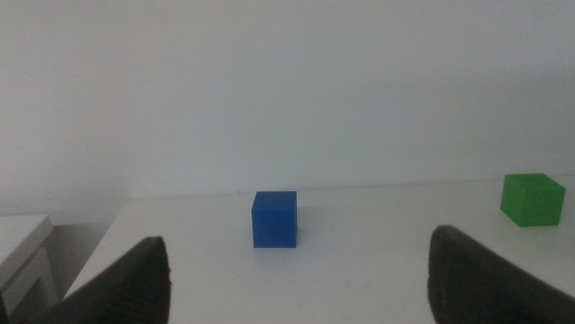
How far is it from the fingertips to the blue cube?

roughly 392 mm

